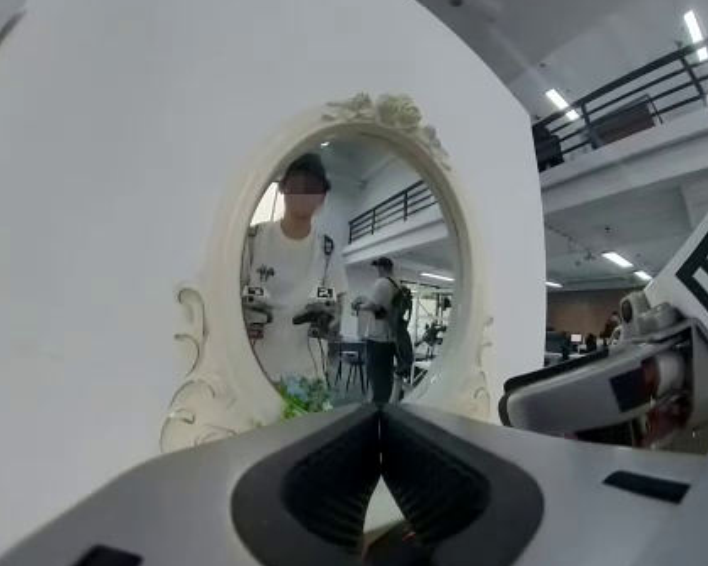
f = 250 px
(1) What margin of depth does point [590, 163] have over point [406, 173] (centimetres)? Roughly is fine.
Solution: 123 centimetres
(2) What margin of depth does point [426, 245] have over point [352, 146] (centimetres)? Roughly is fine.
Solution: 9 centimetres
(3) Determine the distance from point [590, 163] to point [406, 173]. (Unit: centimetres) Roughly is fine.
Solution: 271 centimetres
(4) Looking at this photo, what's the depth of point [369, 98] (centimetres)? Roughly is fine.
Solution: 43 centimetres
